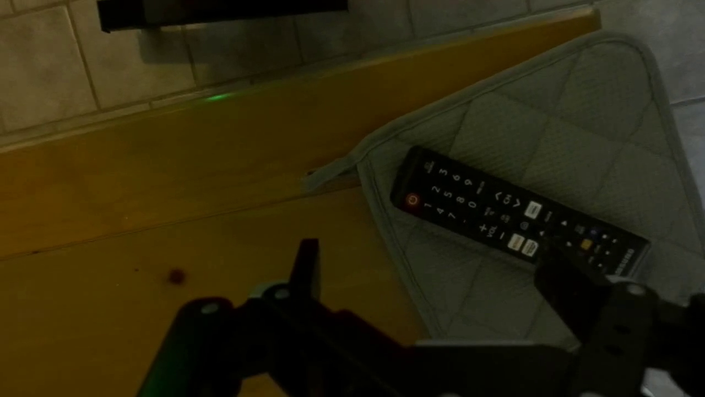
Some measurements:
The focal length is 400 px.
From the camera, how far is the black remote near x=496, y=203? No need to be exact.
Answer:
270 millimetres
The grey pot holder near x=594, y=126 is how far from the camera? No need to be exact.
Answer:
284 millimetres
What's the distance from my viewpoint to pixel x=191, y=70? No need to be exact.
Answer:
1190 millimetres
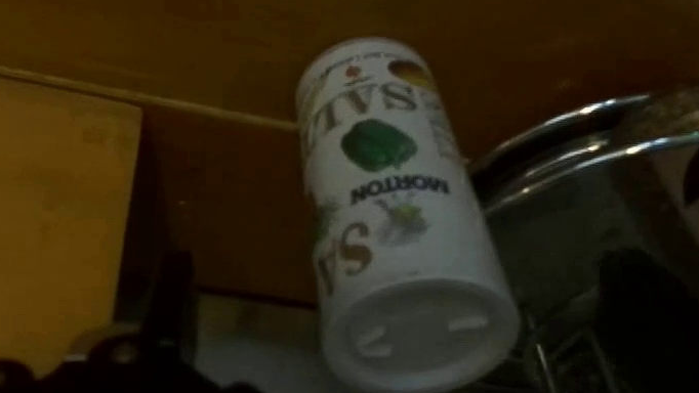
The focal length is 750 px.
From the camera, how far is the white bottle near x=393, y=187? No need to be exact.
Answer:
163 millimetres
Pixel x=94, y=300 is how far from the camera? No need to be exact.
Answer:
166 millimetres
What's the distance from my viewpoint to pixel x=218, y=77? No need to be exact.
Answer:
213 millimetres
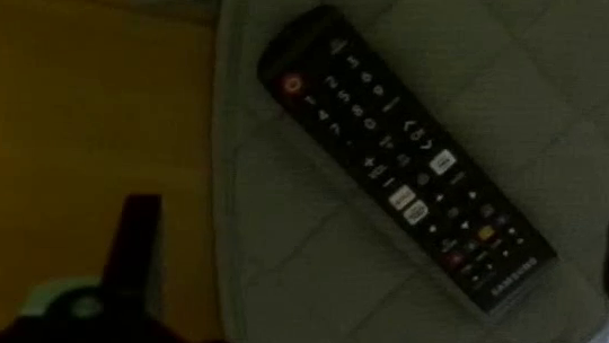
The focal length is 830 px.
From the camera, how far is the black remote near x=412, y=168? No need to be exact.
Answer:
377 millimetres
The grey pot holder near x=547, y=45 is how far from the camera? No need to be exact.
Answer:
400 millimetres
What's the distance from my viewpoint to pixel x=228, y=11? No need to be exact.
Answer:
359 millimetres
